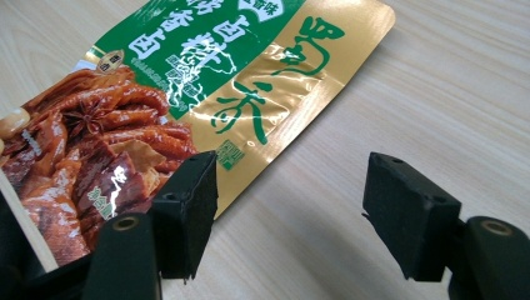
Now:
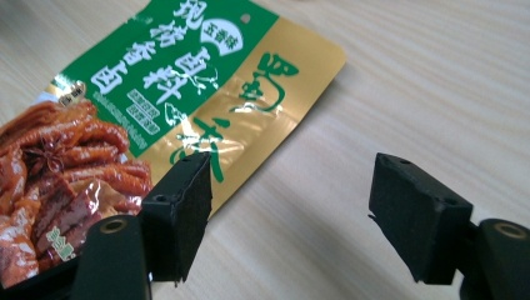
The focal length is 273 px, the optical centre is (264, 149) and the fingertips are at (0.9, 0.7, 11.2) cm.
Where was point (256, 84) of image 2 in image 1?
[299, 48]
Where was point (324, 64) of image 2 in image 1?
[371, 26]
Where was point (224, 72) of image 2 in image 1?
[264, 37]
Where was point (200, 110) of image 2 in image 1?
[241, 74]
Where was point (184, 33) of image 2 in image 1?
[221, 1]
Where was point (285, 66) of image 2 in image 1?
[329, 29]
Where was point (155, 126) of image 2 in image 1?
[194, 90]
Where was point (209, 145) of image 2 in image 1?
[251, 108]
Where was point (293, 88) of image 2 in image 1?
[338, 51]
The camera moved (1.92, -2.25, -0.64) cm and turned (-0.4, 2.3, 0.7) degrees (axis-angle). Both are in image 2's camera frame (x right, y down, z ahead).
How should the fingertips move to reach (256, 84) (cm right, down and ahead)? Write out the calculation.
Same point in image 1: (299, 48)
Lens distortion: small
Without the rotation = (299, 48) rotated by (0.4, -2.3, -0.7) degrees = (287, 46)
Shift in y = 46 - 84 = -38 px
Pixels from centre = 46 - 149 = -103 px
Depth = (focal length * move down - pixels from centre * move ahead) / shift = (273 * (-2.25) - (-103) * (-0.64)) / (-38) = (-614.25 - 65.92) / (-38) = -680.17 / (-38) = 17.9 cm
Right of the camera = (x - centre x) * depth / focal length = (256 - 264) * 17.9 / 273 = -0.5 cm
Down from the camera = (y - centre y) * depth / focal length = (84 - 149) * 17.9 / 273 = -4.3 cm
Offset = (right, down, depth) - fingertips = (-0.5, -4.3, 17.9) - (0.9, 0.7, 11.2) = (-1.4, -5.0, 6.7) cm
Between the fingers? no
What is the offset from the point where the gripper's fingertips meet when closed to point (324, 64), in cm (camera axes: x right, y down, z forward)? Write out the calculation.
Same point in image 1: (371, 26)
Lens distortion: small
Without the rotation = (371, 26) rotated by (0.4, -2.3, -0.7) degrees = (357, 24)
Shift in y = 24 - 64 = -40 px
Pixels from centre = 24 - 149 = -125 px
Depth = (focal length * move down - pixels from centre * move ahead) / shift = (273 * (-2.25) - (-125) * (-0.64)) / (-40) = (-614.25 - 80) / (-40) = -694.25 / (-40) = 17.4 cm
Right of the camera = (x - centre x) * depth / focal length = (324 - 264) * 17.4 / 273 = 3.8 cm
Down from the camera = (y - centre y) * depth / focal length = (64 - 149) * 17.4 / 273 = -5.4 cm
Offset = (right, down, depth) - fingertips = (3.8, -5.4, 17.4) - (0.9, 0.7, 11.2) = (2.9, -6.1, 6.2) cm
Between the fingers? no
